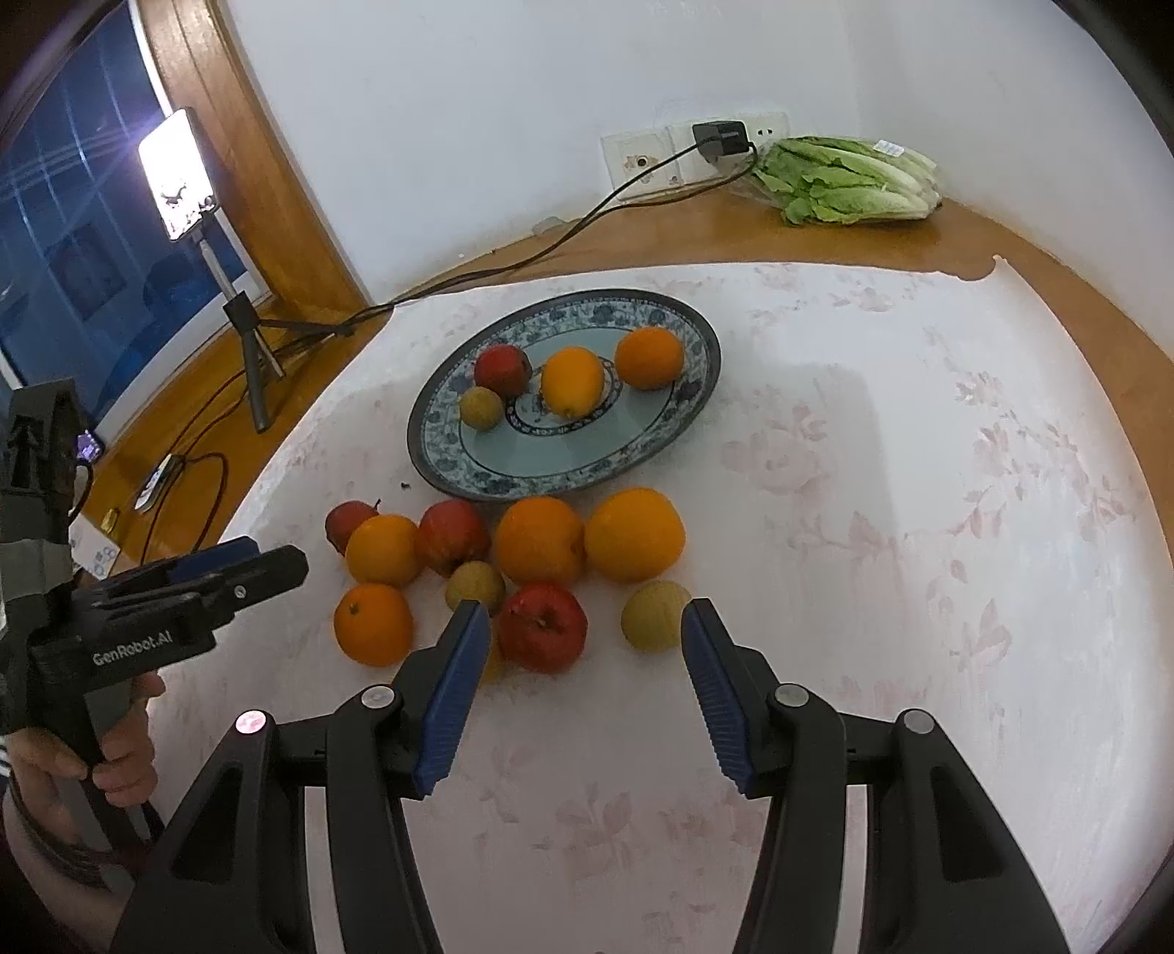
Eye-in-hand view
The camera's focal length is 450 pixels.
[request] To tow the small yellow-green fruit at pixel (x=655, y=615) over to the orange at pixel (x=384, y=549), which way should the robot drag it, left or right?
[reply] left
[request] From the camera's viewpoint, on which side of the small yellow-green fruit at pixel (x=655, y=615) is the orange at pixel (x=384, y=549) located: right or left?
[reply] left
